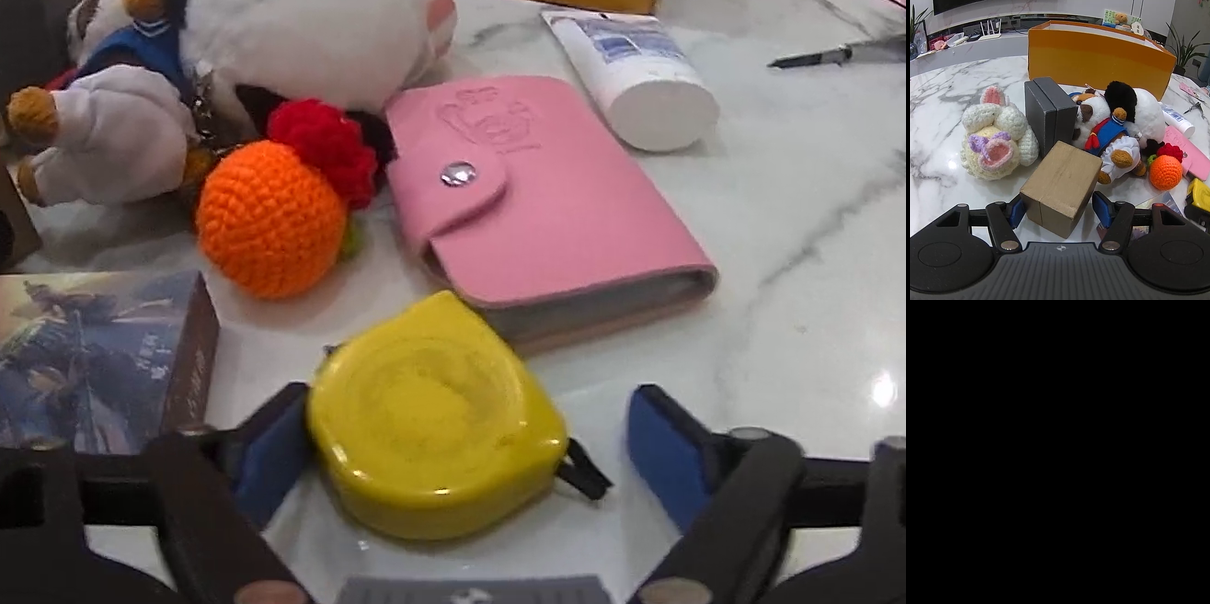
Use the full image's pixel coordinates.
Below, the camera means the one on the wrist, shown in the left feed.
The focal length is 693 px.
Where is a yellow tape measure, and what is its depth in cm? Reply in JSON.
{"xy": [435, 426], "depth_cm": 12.5}
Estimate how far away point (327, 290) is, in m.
0.193
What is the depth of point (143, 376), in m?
0.140
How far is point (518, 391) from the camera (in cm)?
13.0
